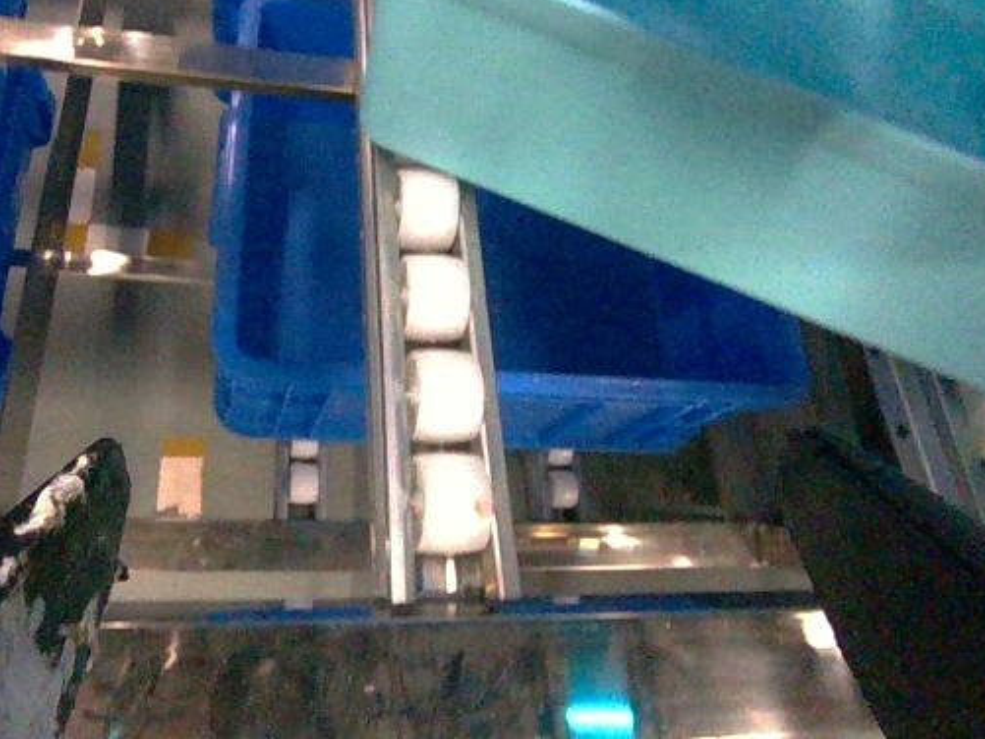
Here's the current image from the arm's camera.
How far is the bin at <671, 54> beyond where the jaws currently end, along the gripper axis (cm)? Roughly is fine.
Close to 12 cm.
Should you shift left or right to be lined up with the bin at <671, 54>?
Right, no doubt.
